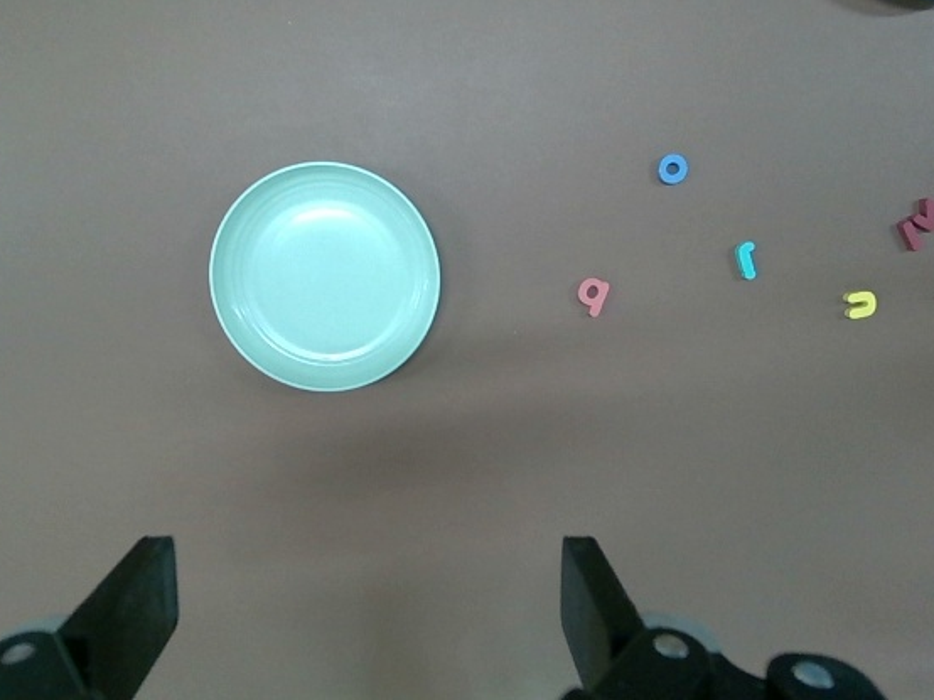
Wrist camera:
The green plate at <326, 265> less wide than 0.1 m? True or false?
False.

